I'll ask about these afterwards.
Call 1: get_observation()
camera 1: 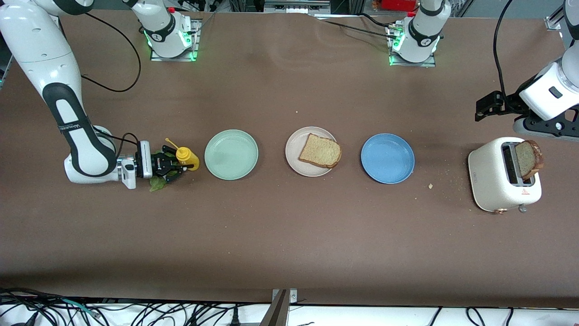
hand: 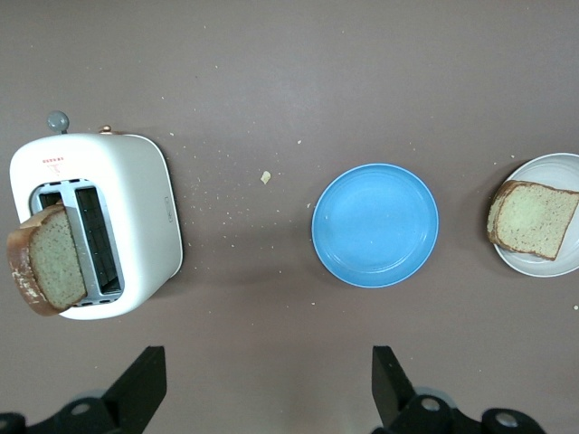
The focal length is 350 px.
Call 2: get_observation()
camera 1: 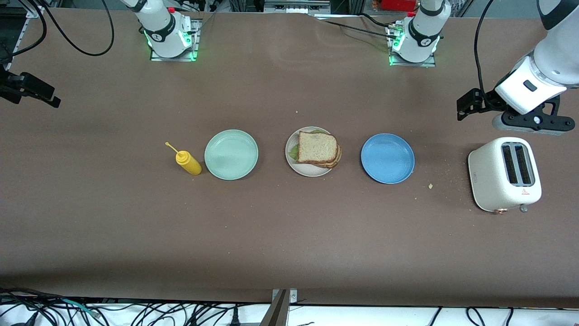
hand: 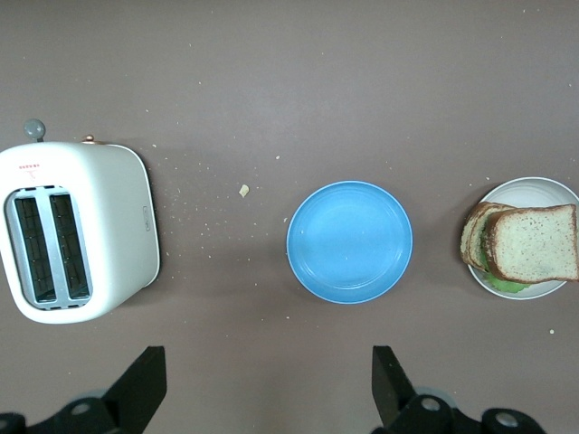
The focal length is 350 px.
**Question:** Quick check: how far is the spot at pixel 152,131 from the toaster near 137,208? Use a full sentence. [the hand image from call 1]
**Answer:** The spot at pixel 152,131 and the toaster near 137,208 sit about 17 cm from each other.

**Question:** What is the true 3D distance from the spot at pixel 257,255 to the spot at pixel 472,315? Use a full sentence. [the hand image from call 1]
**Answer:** The spot at pixel 257,255 and the spot at pixel 472,315 are 38 cm apart.

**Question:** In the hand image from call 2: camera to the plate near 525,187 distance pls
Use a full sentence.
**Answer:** The plate near 525,187 appears at a camera distance of 56 cm.

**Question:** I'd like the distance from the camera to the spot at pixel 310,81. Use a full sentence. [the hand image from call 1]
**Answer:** The spot at pixel 310,81 is at a depth of 53 cm.

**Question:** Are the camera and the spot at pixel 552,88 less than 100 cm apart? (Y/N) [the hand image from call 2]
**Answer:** Y

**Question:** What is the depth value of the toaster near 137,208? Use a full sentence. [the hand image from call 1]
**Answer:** Relative to the camera, the toaster near 137,208 sits at a depth of 42 cm.

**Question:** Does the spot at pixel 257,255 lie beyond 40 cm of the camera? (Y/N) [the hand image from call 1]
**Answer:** Y

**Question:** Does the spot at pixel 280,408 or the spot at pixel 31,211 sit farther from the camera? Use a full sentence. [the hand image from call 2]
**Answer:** Seen from the camera, of the spot at pixel 280,408 and the spot at pixel 31,211 the further one is the spot at pixel 280,408.

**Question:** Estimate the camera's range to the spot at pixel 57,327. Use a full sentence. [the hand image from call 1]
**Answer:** The distance between the camera and the spot at pixel 57,327 comes out to 60 cm.

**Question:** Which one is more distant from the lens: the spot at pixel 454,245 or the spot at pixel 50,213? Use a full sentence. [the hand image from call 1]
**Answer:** Of the spot at pixel 454,245 and the spot at pixel 50,213, the one with the larger depth is the spot at pixel 454,245.

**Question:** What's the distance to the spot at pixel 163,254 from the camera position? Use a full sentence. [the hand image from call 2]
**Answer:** In camera coordinates, the spot at pixel 163,254 has a depth of 58 cm.

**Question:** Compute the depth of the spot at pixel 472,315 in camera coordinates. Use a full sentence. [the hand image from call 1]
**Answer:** From where the picture was taken, the spot at pixel 472,315 is about 60 cm away.

